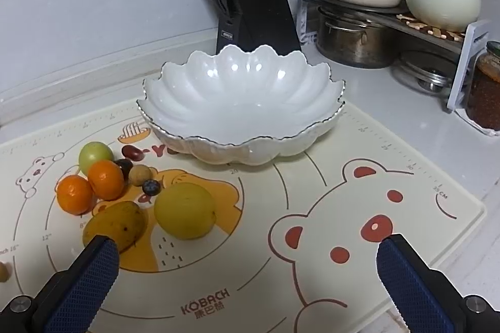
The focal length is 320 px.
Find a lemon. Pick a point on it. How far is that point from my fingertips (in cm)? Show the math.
Where the fingertips would meet: pixel (249, 231), depth ≈ 12.9 cm
Lemon: pixel (185, 207), depth ≈ 28.8 cm
Forward = object depth - fingertip depth = 28.8 - 12.9 = 15.9 cm
Right of the fingertips ≈ -6.0 cm
Down from the fingertips ≈ 2.2 cm
Distance = sqrt(forward^2 + right^2 + down^2) = sqrt(15.9^2 + (-6.0)^2 + 2.2^2) = 17.1 cm
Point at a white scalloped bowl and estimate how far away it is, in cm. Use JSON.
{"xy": [232, 106], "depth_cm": 50.7}
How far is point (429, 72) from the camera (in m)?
0.540
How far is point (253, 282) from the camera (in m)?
0.268
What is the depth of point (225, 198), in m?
0.353
